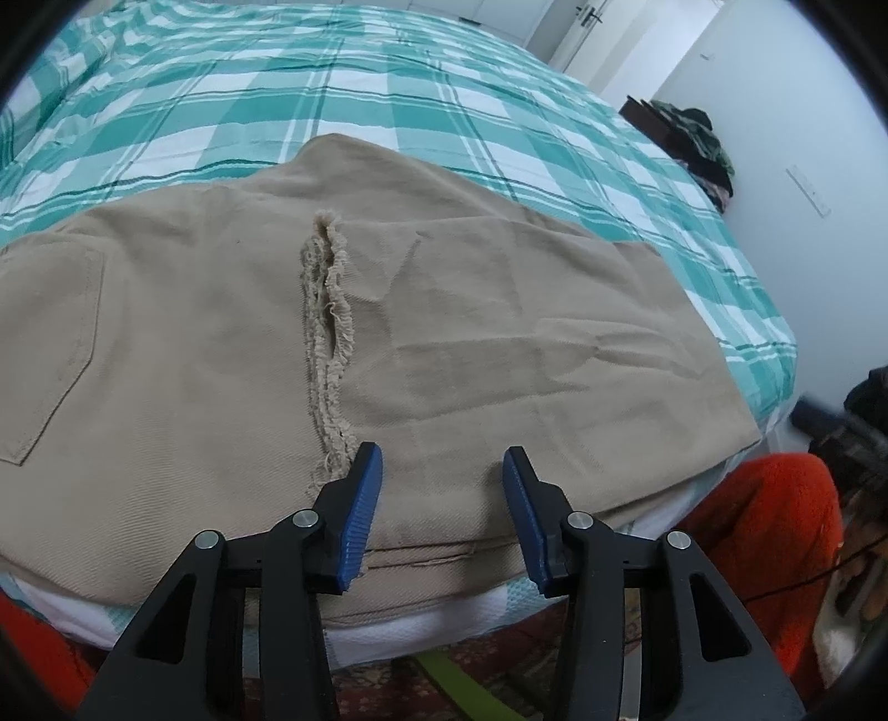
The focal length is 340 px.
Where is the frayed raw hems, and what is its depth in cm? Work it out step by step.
Location: (328, 333)
Edge pixels: (305, 354), (352, 353)
Apparent size = √((352 - 305)² + (354 - 353)²) = 47 px
Real size ≈ 1.8 cm
Depth = focal length × real size / apparent size = 340 × 1.8 / 47 = 13.0 cm
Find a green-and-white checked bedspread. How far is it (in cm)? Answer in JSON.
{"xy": [389, 111], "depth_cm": 28.3}
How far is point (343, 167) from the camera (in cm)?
18.5
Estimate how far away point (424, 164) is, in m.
0.21
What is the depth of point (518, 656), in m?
0.50
